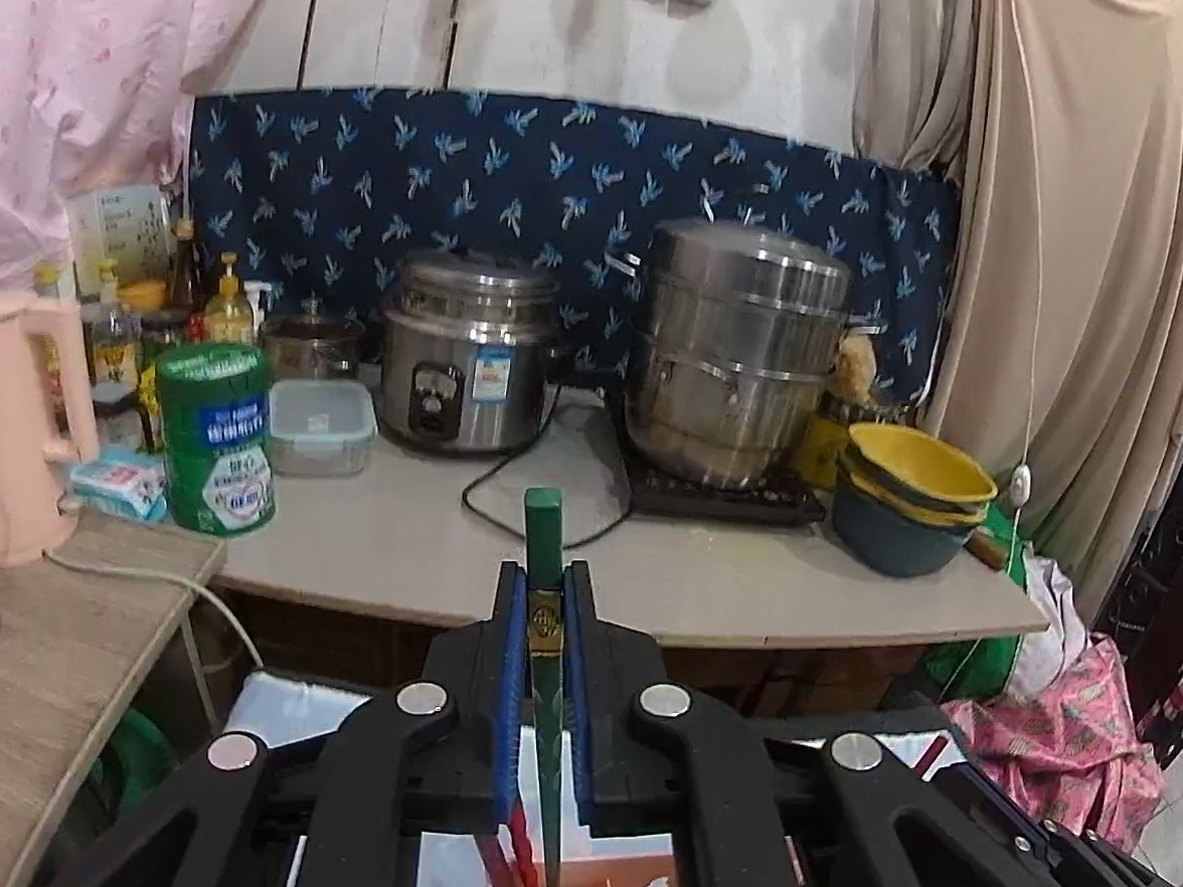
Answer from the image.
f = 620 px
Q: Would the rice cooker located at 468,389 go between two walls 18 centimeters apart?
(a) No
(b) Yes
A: (a)
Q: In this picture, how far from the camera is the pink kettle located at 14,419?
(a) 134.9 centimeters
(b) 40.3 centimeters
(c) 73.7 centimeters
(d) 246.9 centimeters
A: (b)
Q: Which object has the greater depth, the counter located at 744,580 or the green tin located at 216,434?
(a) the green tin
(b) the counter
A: (b)
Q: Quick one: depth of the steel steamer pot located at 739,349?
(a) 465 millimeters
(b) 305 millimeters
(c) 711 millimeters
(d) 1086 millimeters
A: (c)
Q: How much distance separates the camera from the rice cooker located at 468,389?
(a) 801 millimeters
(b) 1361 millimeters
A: (a)
